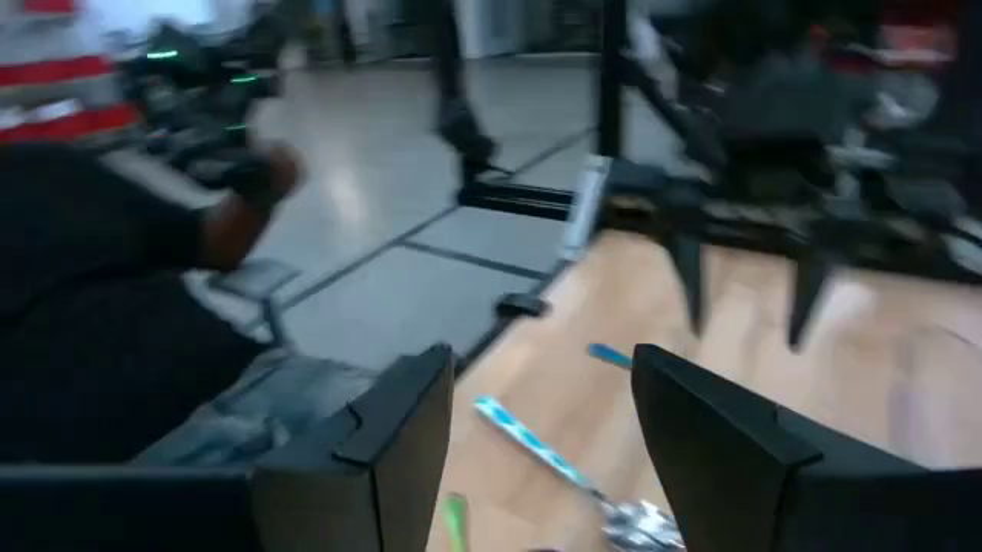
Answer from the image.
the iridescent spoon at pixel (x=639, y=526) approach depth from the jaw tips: 14.9 cm.
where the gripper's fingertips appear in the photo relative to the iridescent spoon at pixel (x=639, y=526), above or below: Above.
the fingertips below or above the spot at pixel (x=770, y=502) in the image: Above.
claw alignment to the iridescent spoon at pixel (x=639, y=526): Right 8.5 cm, then down 20.9 cm.
